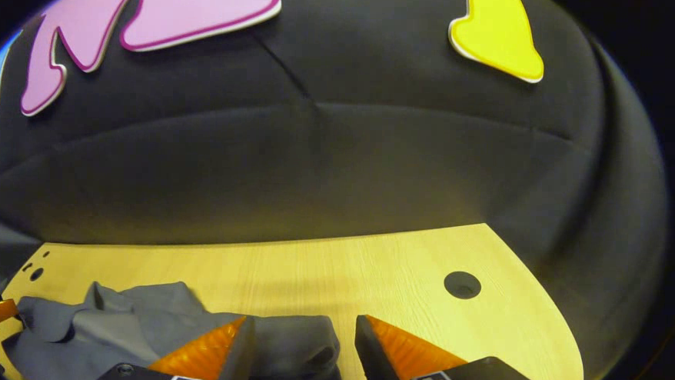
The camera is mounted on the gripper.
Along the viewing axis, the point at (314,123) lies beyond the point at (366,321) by 12.9 cm.
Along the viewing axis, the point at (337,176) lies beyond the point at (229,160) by 4.1 cm.
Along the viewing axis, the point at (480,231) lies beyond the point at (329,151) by 12.1 cm.
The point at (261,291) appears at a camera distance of 28.0 cm.
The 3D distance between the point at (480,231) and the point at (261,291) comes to 39.4 cm.
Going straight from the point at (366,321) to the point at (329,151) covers 20.8 cm.
